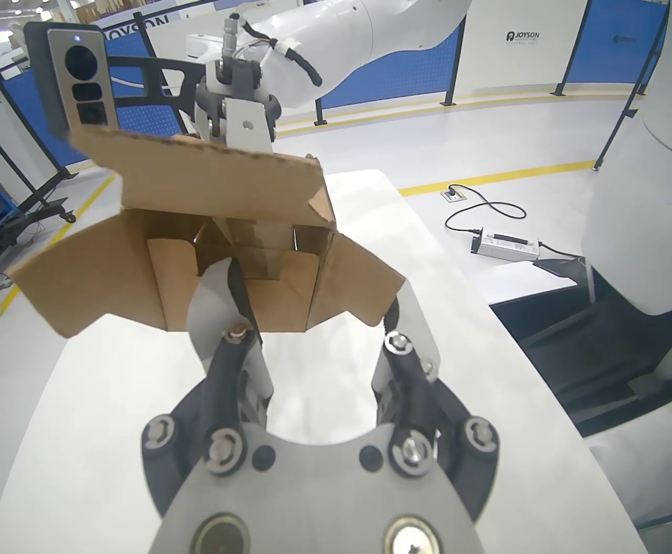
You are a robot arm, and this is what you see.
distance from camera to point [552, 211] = 1.385 m.
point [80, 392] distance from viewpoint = 0.290 m.
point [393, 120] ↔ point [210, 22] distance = 1.899 m.
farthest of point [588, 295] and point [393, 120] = Point [393, 120].
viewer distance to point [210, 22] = 1.983 m.
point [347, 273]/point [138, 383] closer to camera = Point [347, 273].
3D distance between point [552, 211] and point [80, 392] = 2.051 m.
